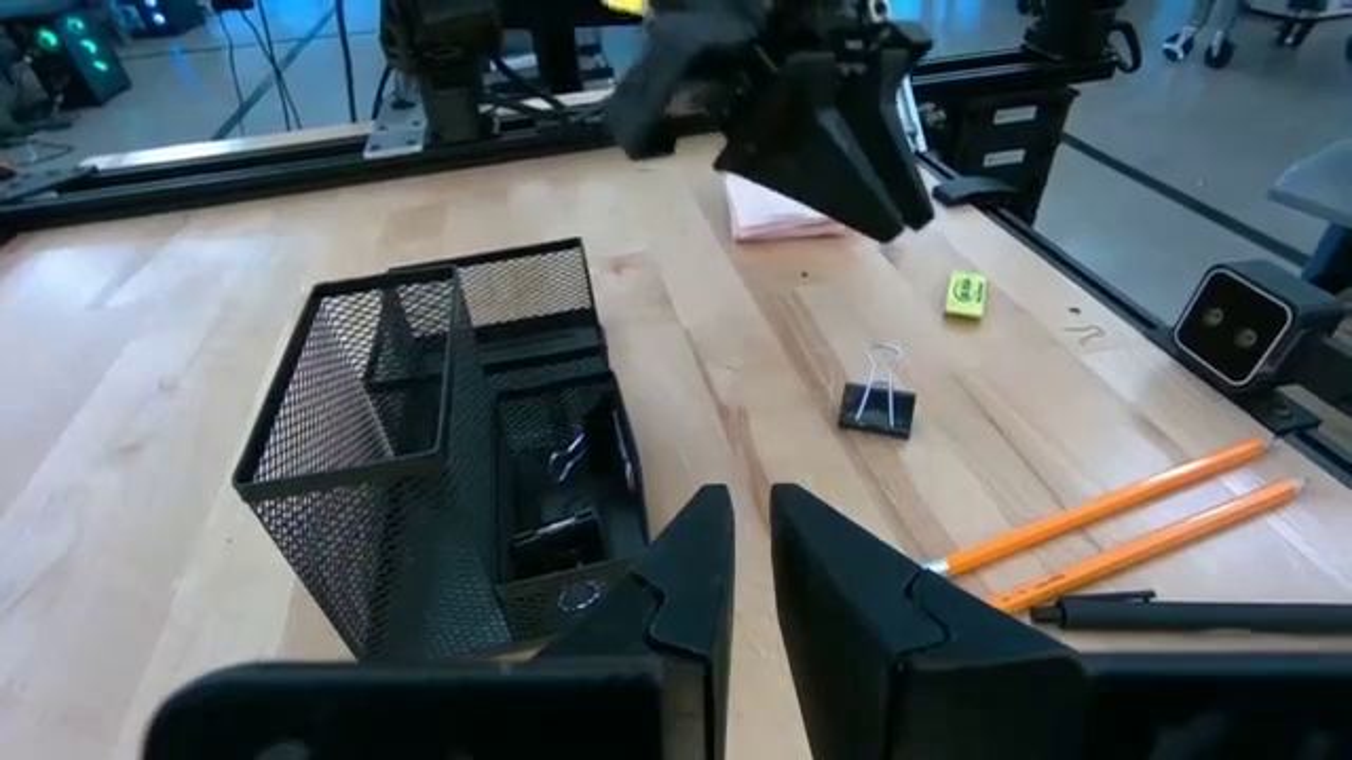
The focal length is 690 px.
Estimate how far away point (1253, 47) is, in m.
3.130
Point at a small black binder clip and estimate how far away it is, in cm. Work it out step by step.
Position in the image: (875, 412)
Edges: (857, 384), (913, 394)
Size in the image = √((913 − 857)² + (394 − 384)²) = 57 px
Real size ≈ 2.7 cm
Depth = focal length × real size ÷ size in the image = 690 × 2.7 ÷ 57 = 32.7 cm
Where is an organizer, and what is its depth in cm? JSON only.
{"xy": [444, 389], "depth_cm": 20.9}
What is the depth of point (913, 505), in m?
0.284
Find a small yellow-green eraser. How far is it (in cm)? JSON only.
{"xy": [964, 305], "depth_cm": 38.3}
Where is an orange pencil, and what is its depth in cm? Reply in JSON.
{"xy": [1274, 495], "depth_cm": 27.2}
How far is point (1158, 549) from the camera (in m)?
0.258
